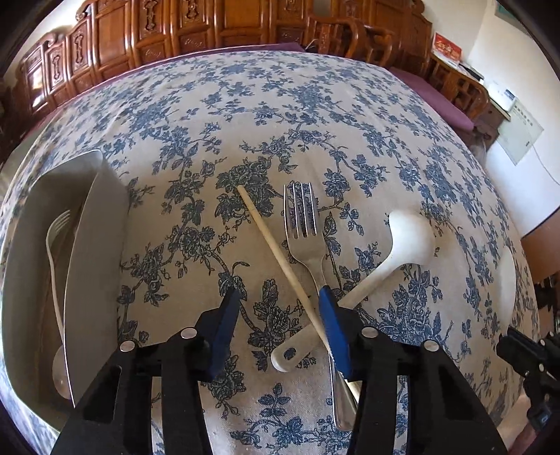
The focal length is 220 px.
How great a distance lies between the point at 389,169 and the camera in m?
0.20

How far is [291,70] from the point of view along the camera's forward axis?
1.029ft

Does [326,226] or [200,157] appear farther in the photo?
[200,157]

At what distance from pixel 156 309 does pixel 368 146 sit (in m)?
0.26

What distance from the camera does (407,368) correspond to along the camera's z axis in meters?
0.06

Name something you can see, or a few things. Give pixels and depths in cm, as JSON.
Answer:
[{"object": "wooden chopstick", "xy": [277, 249], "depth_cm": 14.7}, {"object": "grey metal tray", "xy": [95, 252], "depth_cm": 10.1}, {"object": "flowered tablecloth", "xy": [280, 123], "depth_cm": 22.0}, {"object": "white ladle", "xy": [392, 259], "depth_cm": 14.4}, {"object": "steel fork", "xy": [306, 238], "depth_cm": 15.6}]

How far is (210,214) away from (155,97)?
27.4 cm

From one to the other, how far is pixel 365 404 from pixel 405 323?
116mm

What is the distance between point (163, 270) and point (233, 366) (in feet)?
0.27

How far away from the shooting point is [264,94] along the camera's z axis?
253 millimetres

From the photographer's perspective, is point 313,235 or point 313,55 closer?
point 313,235

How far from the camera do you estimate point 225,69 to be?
0.30 metres

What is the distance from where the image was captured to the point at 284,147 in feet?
0.66

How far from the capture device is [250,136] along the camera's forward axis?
20.5 cm

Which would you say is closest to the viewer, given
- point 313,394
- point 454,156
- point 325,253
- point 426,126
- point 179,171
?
point 313,394

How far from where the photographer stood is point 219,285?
0.14 m

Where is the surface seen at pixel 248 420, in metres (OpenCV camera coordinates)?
(-0.019, 0.113, 0.097)

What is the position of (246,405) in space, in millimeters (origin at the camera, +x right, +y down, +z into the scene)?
(-21, 103, 102)
